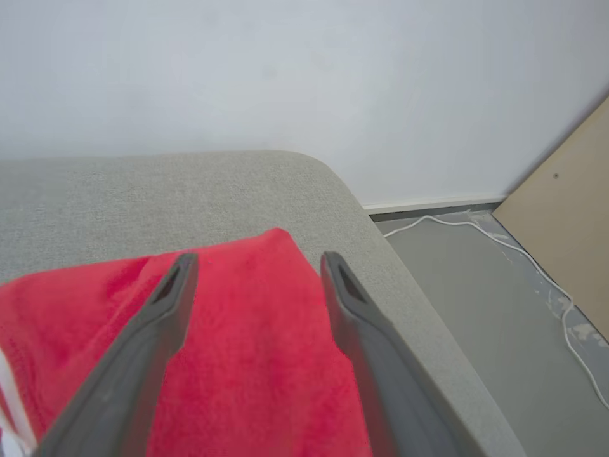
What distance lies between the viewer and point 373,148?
0.703 meters

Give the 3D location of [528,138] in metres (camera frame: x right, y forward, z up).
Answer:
(0.619, 0.923, 0.251)

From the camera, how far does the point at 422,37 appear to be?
53.6cm

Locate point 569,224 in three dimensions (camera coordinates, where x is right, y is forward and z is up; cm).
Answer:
(74.3, 94.1, 1.2)

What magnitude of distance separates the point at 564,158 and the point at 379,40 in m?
0.768

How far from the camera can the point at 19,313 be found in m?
0.136

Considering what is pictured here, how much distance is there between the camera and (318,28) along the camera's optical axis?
452 mm

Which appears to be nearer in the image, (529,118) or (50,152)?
(50,152)

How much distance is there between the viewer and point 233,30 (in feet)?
1.330

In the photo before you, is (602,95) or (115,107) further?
(602,95)

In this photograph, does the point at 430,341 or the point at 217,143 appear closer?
the point at 430,341

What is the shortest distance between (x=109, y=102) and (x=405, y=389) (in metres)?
0.493

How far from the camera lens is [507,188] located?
3.702ft

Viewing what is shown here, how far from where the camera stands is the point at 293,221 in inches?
13.08

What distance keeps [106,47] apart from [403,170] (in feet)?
2.189

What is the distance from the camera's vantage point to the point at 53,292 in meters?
0.148

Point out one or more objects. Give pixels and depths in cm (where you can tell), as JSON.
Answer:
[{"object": "grey floor", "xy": [471, 304]}, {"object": "white wall", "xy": [243, 75], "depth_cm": 45.9}, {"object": "white cable", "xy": [570, 307]}]

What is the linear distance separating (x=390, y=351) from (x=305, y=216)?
278mm
